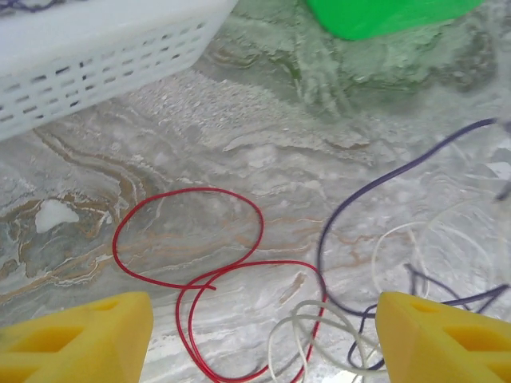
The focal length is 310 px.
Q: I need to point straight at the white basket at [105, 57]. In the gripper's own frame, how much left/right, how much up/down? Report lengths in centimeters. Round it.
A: 7 centimeters left, then 7 centimeters up
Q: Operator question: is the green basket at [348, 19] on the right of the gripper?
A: yes
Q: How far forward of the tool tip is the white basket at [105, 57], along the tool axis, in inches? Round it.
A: approx. 4 inches
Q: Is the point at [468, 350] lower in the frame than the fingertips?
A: yes
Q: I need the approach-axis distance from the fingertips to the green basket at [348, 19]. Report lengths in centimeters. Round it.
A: approx. 22 centimeters
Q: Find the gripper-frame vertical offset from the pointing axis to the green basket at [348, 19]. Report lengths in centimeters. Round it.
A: 9 centimeters up
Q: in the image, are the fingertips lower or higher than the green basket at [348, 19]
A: lower
